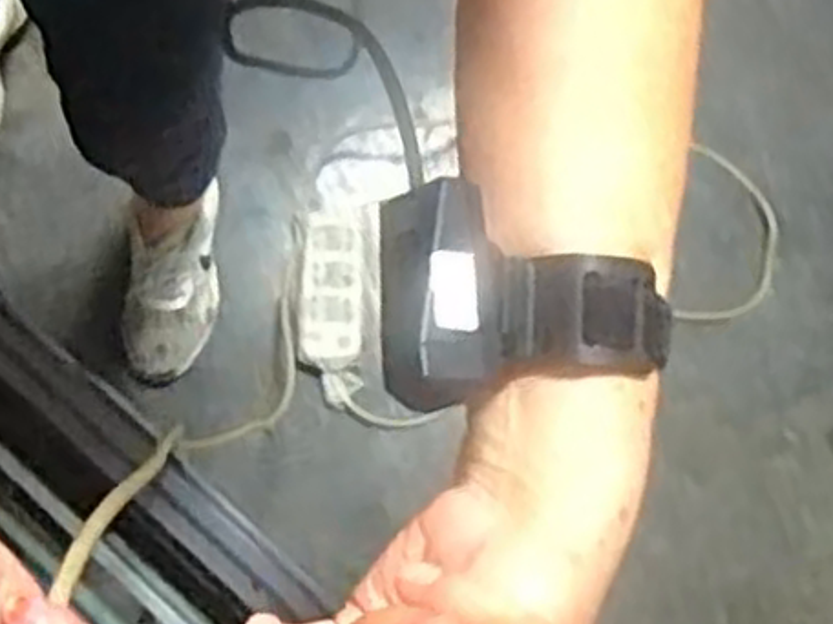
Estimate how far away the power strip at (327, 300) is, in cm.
148.3
